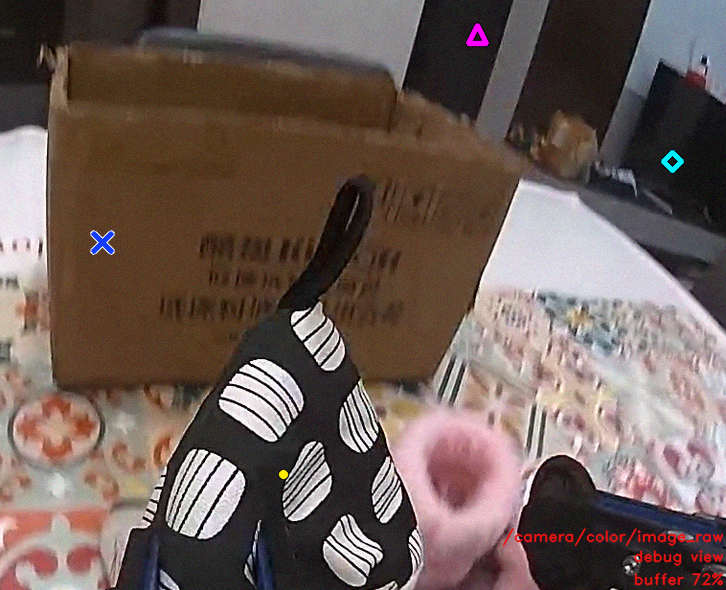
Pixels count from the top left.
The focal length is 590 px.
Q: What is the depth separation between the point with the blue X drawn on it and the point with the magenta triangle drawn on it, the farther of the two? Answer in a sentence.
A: It's 2.9 m deeper.
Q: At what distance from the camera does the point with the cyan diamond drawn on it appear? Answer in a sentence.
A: I'd estimate 3.2 m.
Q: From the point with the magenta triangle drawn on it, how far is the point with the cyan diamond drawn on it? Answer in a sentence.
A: They're about 1.4 m apart.
